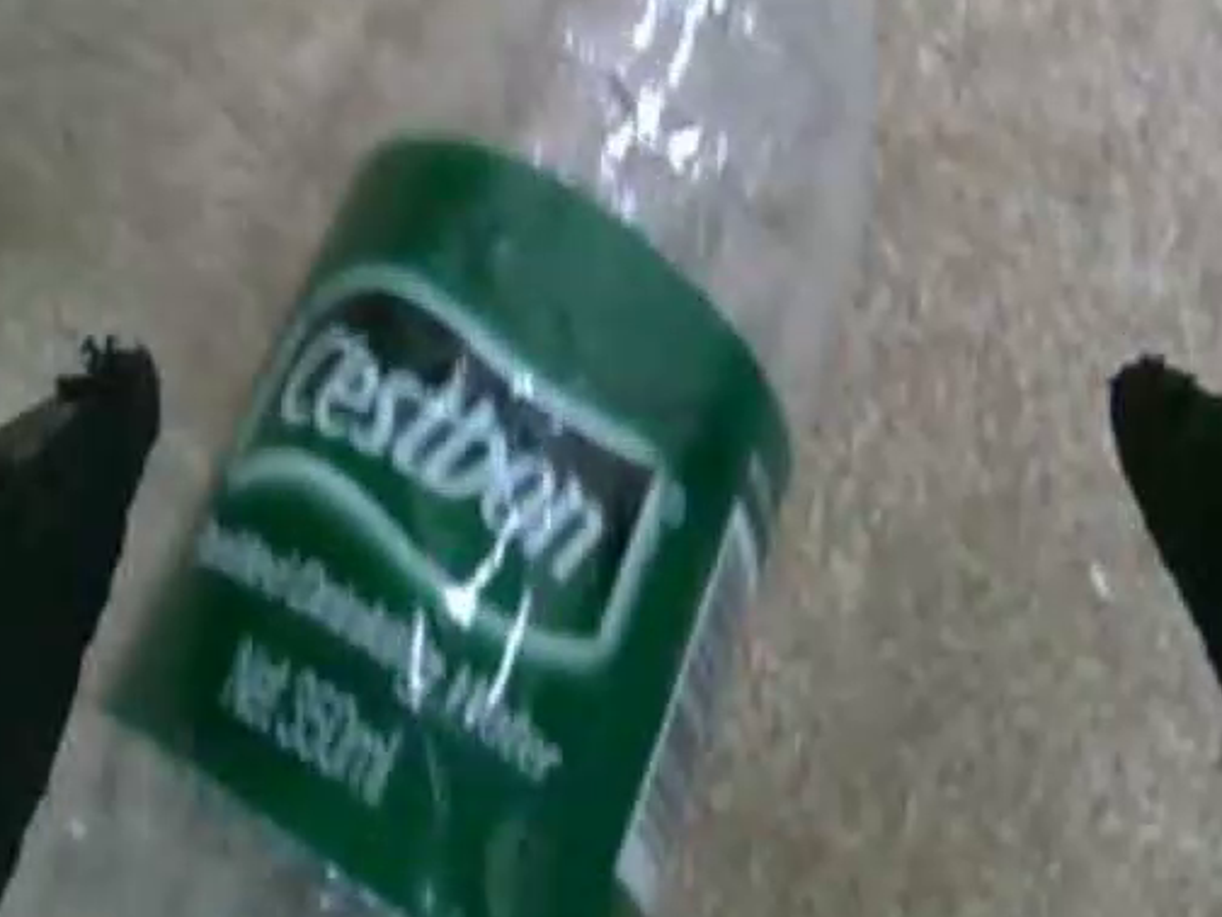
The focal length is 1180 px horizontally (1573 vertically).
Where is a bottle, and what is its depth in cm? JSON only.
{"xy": [352, 881], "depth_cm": 9.7}
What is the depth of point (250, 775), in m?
0.099
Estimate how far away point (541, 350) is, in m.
0.107
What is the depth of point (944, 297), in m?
0.182
